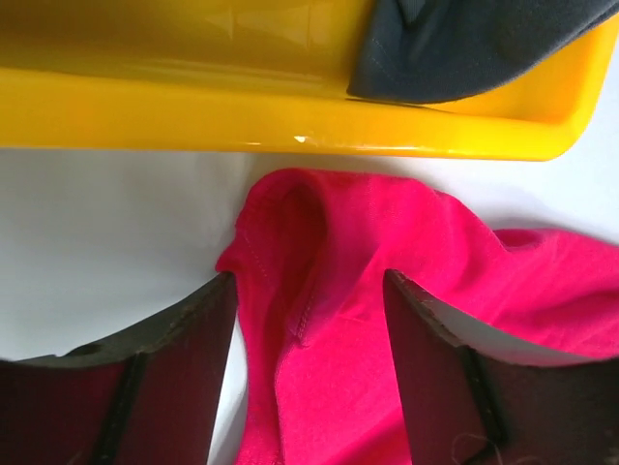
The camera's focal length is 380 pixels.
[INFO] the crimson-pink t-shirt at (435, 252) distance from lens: 16.9 cm.
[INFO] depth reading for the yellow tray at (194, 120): 8.7 cm.
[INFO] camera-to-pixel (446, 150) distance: 11.5 cm.
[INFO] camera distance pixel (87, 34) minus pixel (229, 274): -2.9 cm.
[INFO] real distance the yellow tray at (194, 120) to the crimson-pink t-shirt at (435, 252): 12.2 cm.
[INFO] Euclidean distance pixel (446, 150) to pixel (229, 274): 8.7 cm.
